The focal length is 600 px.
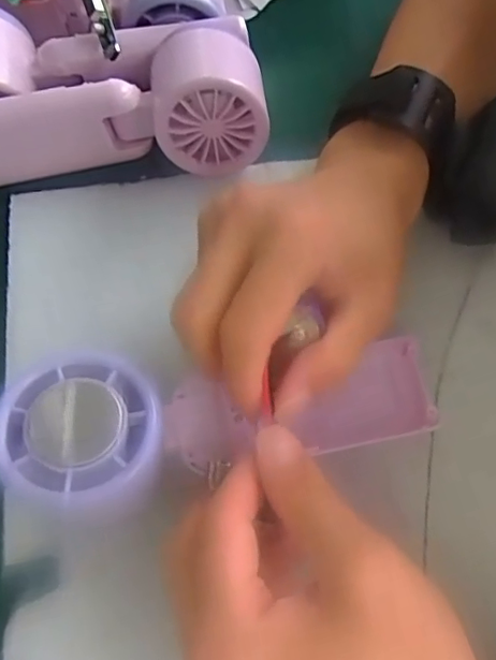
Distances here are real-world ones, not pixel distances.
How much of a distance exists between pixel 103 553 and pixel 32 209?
6.76 inches

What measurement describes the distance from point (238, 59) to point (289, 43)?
88 mm

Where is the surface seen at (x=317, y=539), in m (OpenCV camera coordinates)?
(0.021, 0.062, 0.178)

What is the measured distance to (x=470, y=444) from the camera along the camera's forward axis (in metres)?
0.254

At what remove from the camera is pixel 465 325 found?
0.901ft

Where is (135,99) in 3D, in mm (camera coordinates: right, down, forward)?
(-52, -112, 299)

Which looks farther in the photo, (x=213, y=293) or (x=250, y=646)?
(x=213, y=293)

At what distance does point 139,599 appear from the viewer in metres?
0.237

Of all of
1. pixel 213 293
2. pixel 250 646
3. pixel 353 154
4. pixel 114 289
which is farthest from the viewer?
pixel 114 289

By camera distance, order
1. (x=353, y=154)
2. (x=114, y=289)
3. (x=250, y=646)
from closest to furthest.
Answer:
(x=250, y=646) < (x=353, y=154) < (x=114, y=289)

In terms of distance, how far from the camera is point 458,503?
0.242 metres

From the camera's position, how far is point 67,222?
31.3 centimetres

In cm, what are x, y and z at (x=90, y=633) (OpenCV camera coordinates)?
(-5.7, 11.4, 23.7)

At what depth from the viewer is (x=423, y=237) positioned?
11.16 inches

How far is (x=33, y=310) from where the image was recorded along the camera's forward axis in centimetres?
29.5

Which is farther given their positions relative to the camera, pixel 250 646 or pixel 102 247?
pixel 102 247

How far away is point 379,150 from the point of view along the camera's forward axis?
260 millimetres

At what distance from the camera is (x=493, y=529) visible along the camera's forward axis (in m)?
0.236

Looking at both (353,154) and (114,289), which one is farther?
(114,289)

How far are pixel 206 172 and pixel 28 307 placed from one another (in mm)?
108

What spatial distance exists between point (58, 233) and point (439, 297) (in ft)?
0.621

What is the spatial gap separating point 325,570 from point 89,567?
0.373 ft

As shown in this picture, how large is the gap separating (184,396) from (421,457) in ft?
0.340
